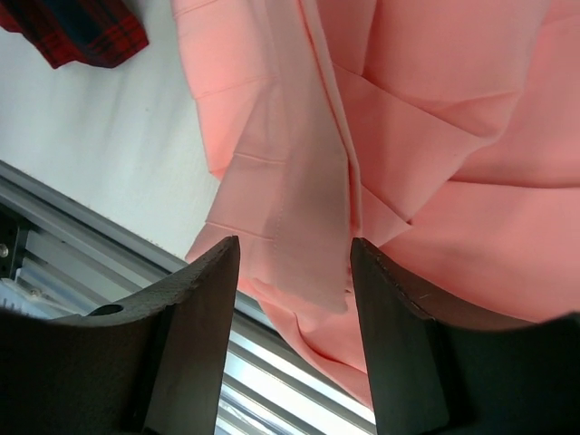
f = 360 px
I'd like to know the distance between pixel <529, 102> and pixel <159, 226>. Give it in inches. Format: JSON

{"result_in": 11.1}

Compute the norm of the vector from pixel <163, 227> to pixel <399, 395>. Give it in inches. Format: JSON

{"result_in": 10.1}

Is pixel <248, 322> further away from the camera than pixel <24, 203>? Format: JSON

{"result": false}

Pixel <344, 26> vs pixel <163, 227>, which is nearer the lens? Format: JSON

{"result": "pixel <344, 26>"}

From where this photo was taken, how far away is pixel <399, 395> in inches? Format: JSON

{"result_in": 3.6}

